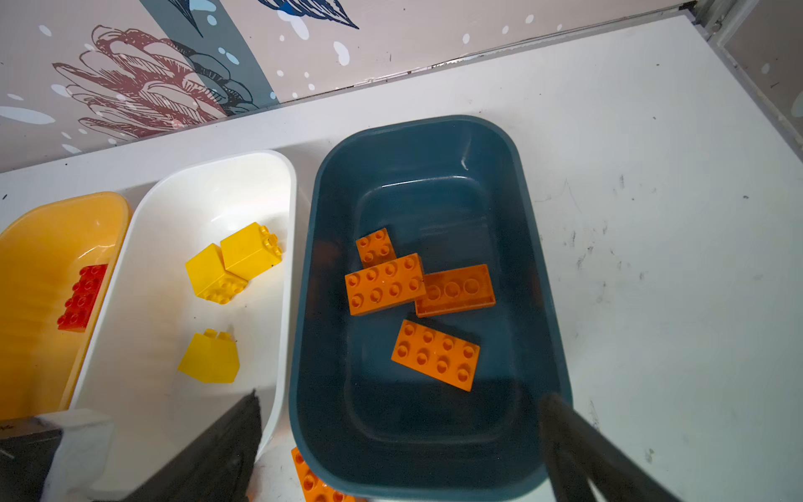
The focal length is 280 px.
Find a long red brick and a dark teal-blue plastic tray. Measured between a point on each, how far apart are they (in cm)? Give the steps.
Long red brick: pixel (83, 298), depth ≈ 28.5 cm
Dark teal-blue plastic tray: pixel (533, 244), depth ≈ 18.3 cm
Gap across the image ≈ 41.1 cm
Depth gap = 28.5 − 18.3 = 10.2 cm
Straight-line distance = √(gap across the image² + depth gap²) = √(41.1² + 10.2²) = 42.3 cm
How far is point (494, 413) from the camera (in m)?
0.204
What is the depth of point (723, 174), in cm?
24.4
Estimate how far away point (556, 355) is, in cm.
15.7
